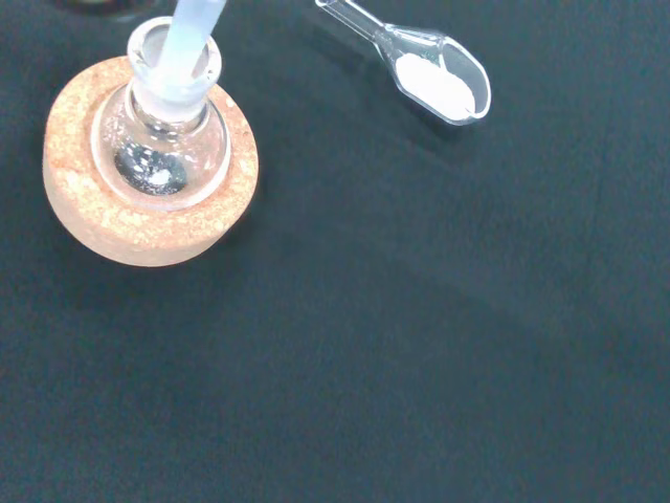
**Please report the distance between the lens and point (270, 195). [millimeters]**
293

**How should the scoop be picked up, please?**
By the handle, keeping it level.

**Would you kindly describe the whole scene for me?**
A clear glass flask sits on a round cork ring at the upper left, with a pale, translucent object at its neck. Near the top, to the right of it, lies a clear scoop holding white powder. The rest of the dark surface is mostly empty.

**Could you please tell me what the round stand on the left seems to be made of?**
It seems to be made of cork.

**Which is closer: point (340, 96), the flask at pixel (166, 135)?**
flask at pixel (166, 135)

